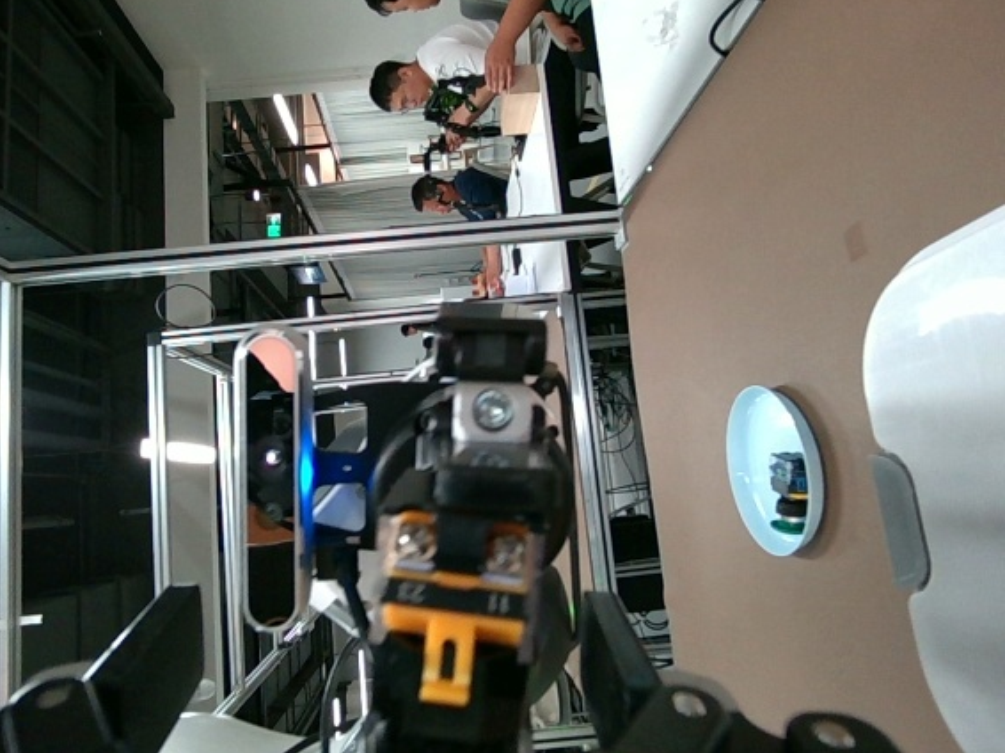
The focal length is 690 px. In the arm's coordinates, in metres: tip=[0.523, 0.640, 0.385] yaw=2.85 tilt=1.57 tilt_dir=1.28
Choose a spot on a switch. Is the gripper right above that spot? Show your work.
Switch: at (464, 613)
Going straight down, the gripper lands at: (526, 597)
Error right in the image ≈ -0.001 m
Error up in the image ≈ 0.007 m (measured in the arm's xy plane; from this camera angle, the point appears below the landing spot)
Image right, in the arm's axes = (cos(yaw), sin(yaw)) = (cos(2.85), sin(2.85)) = (-0.958, 0.287)
Image up, in the arm's axes = (-sin(yaw), cos(yaw)) = (-0.287, -0.958)
Move = error right × image right + error up × image up = -0.001 × (-0.958, 0.287) + 0.007 × (-0.287, -0.958) = (-0.001, -0.007) m
Target = tip + move = (0.523, 0.640) + (-0.001, -0.007) = (0.522, 0.633) m
Distance to move = √((-0.001)² + (-0.007)²) = 0.007 m
Lined up (within 0.02 m)? 0.007 < 0.02, so yes
